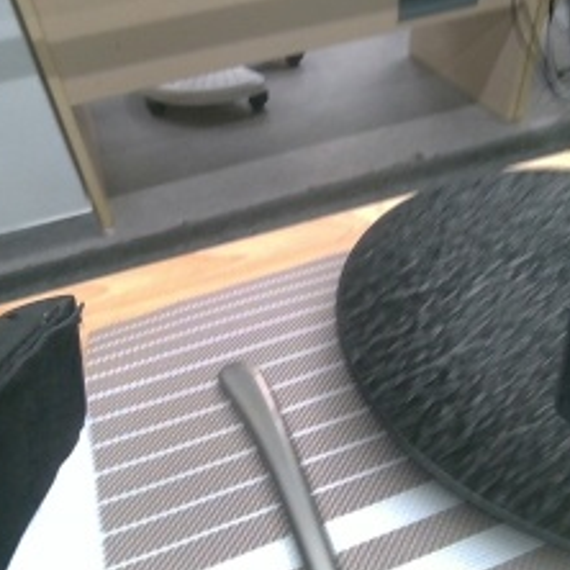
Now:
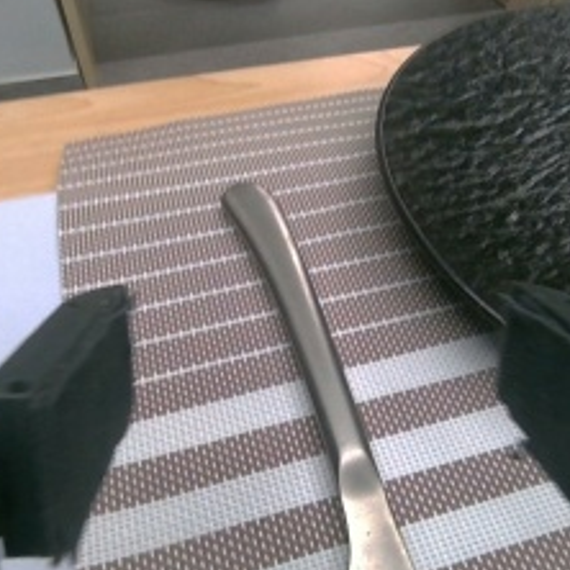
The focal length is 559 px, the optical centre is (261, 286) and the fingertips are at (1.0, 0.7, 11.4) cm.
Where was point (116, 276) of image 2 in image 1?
[138, 456]
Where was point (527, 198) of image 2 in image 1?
[466, 353]
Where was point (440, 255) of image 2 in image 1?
[390, 419]
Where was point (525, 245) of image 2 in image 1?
[464, 398]
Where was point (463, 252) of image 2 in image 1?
[410, 415]
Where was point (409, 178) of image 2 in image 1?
[364, 351]
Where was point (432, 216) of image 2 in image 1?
[384, 385]
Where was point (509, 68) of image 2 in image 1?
[445, 233]
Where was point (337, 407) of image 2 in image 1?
[320, 559]
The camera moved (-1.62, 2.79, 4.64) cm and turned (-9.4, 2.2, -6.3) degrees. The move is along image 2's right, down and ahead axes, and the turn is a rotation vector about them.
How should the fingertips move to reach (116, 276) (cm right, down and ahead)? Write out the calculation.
Same point in image 1: (138, 456)
Lens distortion: small
Without the rotation = (138, 456) rotated by (9.4, -2.2, 6.3) degrees = (107, 346)
Shift in y = 346 - 276 = 70 px
Pixels from centre = 346 - 286 = 60 px
Depth = (focal length · move down - pixels from centre · move ahead) / shift = (559 · 2.79 - 60 · 4.64) / 70 = (1559.61 - 278.4) / 70 = 1281.21 / 70 = 18.3 cm
Right of the camera = (x - centre x) · depth / focal length = (116 - 261) · 18.3 / 559 = -4.7 cm
Down from the camera = (y - centre y) · depth / focal length = (276 - 286) · 18.3 / 559 = -0.3 cm
From the fingertips = (right, down, depth) - fingertips = (-4.7, -0.3, 18.3) - (1.0, 0.7, 11.4) = (-5.7, -1.0, 6.9) cm
If I closed now, would that point be between the fingertips? no
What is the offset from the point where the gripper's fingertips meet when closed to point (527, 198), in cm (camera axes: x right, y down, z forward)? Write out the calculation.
Same point in image 1: (466, 353)
Lens distortion: small
Without the rotation = (466, 353) rotated by (9.4, -2.2, 6.3) degrees = (437, 281)
Shift in x = 437 - 527 = -90 px
Pixels from centre = 437 - 261 = 176 px
Depth = (focal length · move right - pixels from centre · move ahead) / shift = (559 · (-1.62) - 176 · 4.64) / (-90) = (-905.58 - 816.64) / (-90) = -1722.22 / (-90) = 19.1 cm
Right of the camera = (x - centre x) · depth / focal length = (527 - 261) · 19.1 / 559 = 9.1 cm
Down from the camera = (y - centre y) · depth / focal length = (198 - 286) · 19.1 / 559 = -3.0 cm
From the fingertips = (right, down, depth) - fingertips = (9.1, -3.0, 19.1) - (1.0, 0.7, 11.4) = (8.1, -3.7, 7.7) cm
If I closed now, would that point be between the fingertips? no
